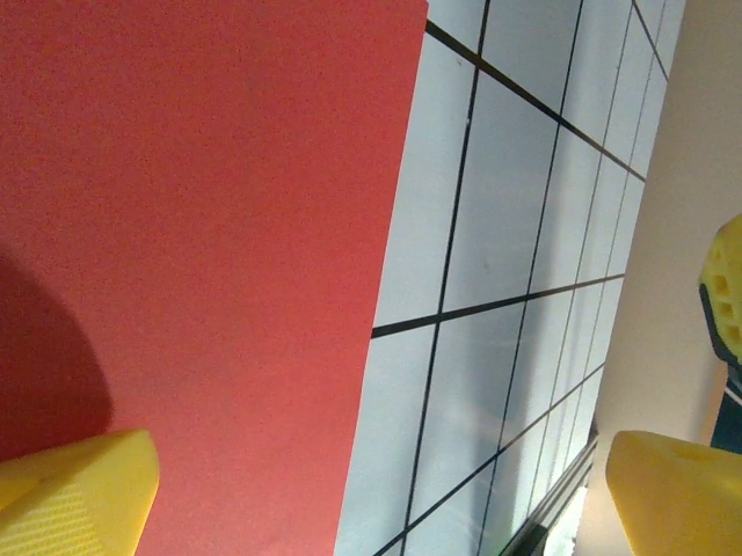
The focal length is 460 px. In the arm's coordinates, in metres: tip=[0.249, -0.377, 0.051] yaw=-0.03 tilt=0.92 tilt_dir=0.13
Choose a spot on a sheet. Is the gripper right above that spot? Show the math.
Sheet: at (209, 233)
Going straight down, the gripper lands at: (249, 382)
Offset right in the image ~ -0.006 m
Offset up in the image ~ 0.040 m
Image right, in the arm's axes = (cos(yaw), sin(yaw)) = (cos(-0.03), sin(-0.03)) = (1.000, -0.030)
Image up, in the arm's axes = (-sin(yaw), cos(yaw)) = (0.030, 1.000)
Move = offset right * image right + offset up * image up = -0.006 * (1.000, -0.030) + 0.040 * (0.030, 1.000) = (-0.005, 0.040) m
Goal = tip + move = (0.249, -0.377) + (-0.005, 0.040) = (0.244, -0.337) m
Length of the move = sqrt((-0.005)**2 + 0.040**2) = 0.040 m
Lined up (within 0.02 m)? 0.040 >= 0.02, so no
